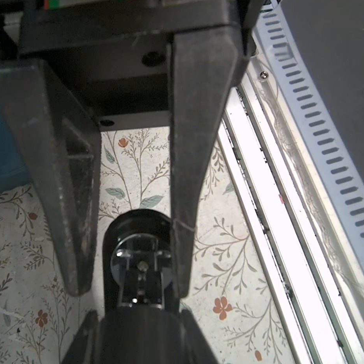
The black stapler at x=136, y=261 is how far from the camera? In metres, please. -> about 0.106 m
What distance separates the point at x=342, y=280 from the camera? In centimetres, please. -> about 29.4 cm
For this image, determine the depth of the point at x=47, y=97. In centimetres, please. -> about 8.0 cm
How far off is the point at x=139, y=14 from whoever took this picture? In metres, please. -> about 0.080 m
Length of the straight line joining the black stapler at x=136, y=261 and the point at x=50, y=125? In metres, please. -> about 0.059 m
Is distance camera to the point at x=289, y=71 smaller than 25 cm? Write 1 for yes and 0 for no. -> 0
